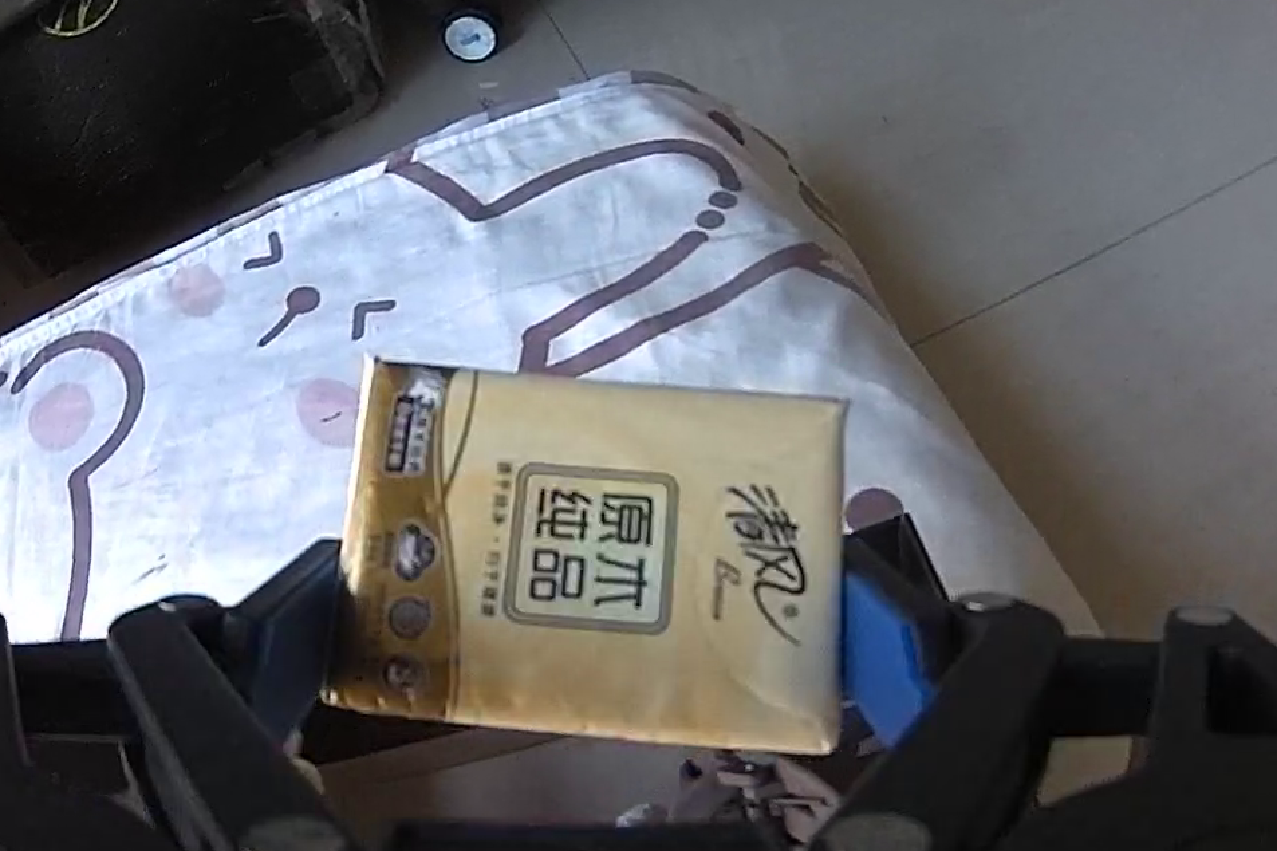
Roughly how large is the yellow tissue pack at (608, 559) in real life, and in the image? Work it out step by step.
Actual size ≈ 6.2 cm
Edge pixels: (343, 536), (839, 579)
Size in pixels = √((839 − 343)² + (579 − 536)²) = 498 px
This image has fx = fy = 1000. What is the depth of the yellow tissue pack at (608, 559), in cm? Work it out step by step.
Distance from the camera = focal length × actual size / size in pixels = 1000 × 6.2 / 498 = 12.4 cm
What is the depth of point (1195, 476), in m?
0.457
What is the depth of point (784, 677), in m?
0.111
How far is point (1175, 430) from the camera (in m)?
0.478
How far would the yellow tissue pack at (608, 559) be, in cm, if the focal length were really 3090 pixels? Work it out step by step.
Distance from the camera = focal length × actual size / size in pixels = 3090 × 6.2 / 498 = 38.5 cm
